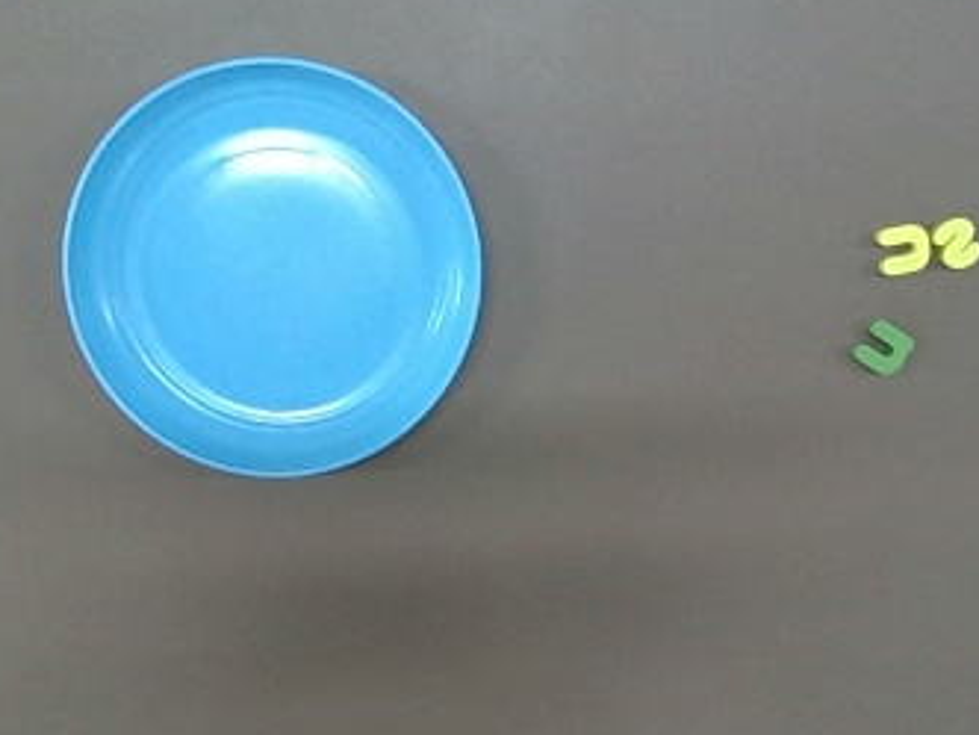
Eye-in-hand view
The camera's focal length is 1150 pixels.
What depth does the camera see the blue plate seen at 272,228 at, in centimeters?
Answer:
I'd estimate 55.3 cm.
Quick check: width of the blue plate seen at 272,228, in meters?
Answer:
Roughly 0.195 m.
